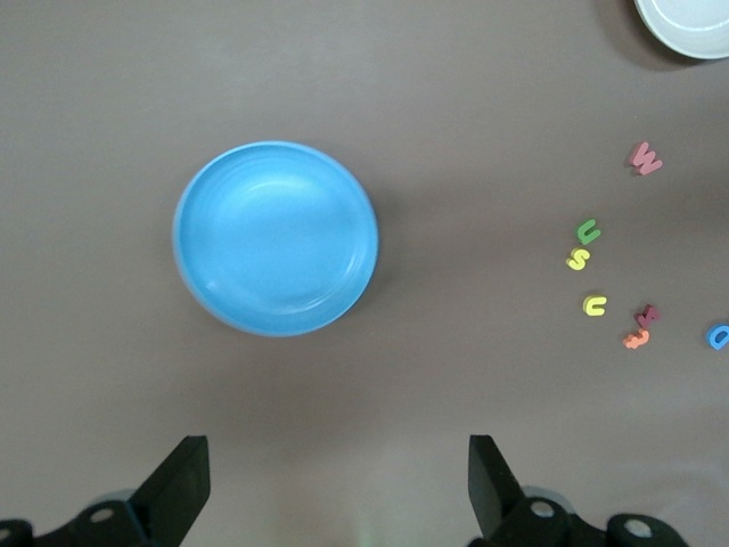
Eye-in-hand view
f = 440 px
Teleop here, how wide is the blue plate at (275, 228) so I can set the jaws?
19.8 centimeters
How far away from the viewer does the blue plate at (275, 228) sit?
45.0 centimeters
